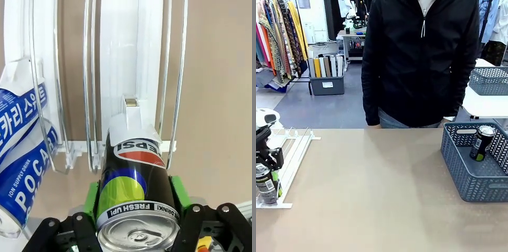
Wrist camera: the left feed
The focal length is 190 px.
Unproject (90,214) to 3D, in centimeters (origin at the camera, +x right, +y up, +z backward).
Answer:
(-2.2, -5.3, -10.4)

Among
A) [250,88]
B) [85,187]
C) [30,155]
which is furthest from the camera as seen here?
[85,187]

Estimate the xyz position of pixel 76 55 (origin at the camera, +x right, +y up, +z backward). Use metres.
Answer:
(-0.055, 0.078, -0.196)

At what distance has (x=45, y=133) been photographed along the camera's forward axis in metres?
0.19

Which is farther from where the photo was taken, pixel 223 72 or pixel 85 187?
pixel 85 187

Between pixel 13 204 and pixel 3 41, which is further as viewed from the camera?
pixel 3 41

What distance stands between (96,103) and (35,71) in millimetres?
80

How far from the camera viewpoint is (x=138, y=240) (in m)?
0.10

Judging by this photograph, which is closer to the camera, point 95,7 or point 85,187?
point 95,7

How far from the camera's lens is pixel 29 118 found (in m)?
0.16

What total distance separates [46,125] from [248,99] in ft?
0.89

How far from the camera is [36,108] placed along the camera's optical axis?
0.17m

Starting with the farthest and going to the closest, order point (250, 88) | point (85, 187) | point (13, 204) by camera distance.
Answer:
point (85, 187) > point (250, 88) > point (13, 204)

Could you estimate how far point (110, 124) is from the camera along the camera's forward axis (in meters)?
0.22

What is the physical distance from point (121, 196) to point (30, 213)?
29.3 centimetres

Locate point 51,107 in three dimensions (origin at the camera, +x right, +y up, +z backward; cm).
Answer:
(-8.9, 2.3, -21.4)

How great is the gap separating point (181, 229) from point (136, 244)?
38 mm

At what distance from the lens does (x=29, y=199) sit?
0.13 m

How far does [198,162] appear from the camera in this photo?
0.27 meters

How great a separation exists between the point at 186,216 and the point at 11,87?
16.2 cm

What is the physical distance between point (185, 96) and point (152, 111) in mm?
45

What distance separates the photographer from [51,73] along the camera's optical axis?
199 millimetres

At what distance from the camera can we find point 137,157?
137 millimetres
